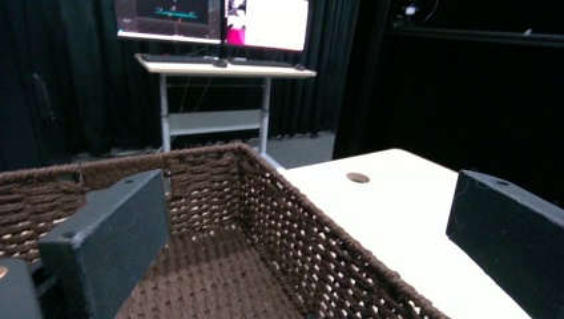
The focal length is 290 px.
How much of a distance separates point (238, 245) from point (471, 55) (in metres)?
1.485

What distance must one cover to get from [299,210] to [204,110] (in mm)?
2133

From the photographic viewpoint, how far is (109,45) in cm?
184.6

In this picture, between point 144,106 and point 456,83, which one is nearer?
point 456,83

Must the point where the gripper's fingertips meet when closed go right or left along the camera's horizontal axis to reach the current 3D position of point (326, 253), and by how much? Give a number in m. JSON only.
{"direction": "right", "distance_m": 0.027}

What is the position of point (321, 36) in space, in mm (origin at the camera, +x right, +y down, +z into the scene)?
(356, -1119, 2618)

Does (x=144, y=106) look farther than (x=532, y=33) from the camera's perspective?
Yes

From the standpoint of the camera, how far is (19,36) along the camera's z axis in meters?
1.082

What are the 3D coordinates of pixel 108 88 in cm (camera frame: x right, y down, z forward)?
(-118.1, -48.5, 195.2)

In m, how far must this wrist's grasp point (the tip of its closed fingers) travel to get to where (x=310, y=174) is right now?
0.477

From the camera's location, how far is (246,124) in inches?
89.07

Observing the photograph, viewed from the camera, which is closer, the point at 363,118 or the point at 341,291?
the point at 341,291

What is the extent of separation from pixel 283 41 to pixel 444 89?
1138 mm

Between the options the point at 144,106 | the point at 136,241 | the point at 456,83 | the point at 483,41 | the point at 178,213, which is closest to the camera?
the point at 136,241

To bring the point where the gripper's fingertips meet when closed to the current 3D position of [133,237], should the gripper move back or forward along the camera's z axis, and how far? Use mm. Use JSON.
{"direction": "back", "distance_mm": 41}

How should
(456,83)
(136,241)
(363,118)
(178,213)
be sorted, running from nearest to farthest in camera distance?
1. (136,241)
2. (178,213)
3. (456,83)
4. (363,118)

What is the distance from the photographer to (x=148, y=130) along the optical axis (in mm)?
2183

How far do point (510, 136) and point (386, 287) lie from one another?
140.1cm

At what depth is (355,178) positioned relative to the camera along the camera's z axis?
0.593m

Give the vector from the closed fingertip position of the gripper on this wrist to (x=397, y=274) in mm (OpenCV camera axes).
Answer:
(64, 66, 70)

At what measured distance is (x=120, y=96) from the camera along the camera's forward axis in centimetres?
200.8

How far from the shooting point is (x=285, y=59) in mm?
2504

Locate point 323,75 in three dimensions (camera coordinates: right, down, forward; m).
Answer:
(0.399, -0.806, 2.751)

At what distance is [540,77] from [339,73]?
1.899 meters

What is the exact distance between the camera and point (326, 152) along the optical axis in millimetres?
2617

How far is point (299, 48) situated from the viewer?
7.111 feet

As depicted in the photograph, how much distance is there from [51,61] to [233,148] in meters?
1.971
